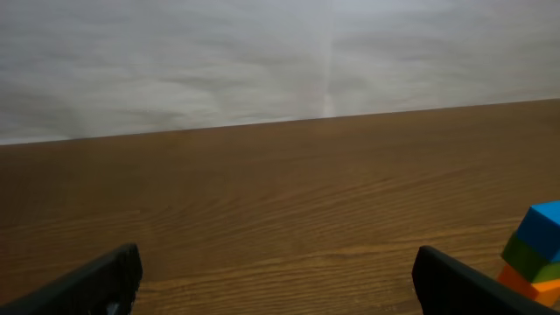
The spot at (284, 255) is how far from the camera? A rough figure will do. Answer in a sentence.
I'd estimate 32 cm.
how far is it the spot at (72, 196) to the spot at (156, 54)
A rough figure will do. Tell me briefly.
Approximately 29 cm.
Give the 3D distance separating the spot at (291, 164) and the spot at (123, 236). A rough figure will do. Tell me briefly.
About 27 cm, straight-line.
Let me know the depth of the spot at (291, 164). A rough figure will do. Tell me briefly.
49 cm.
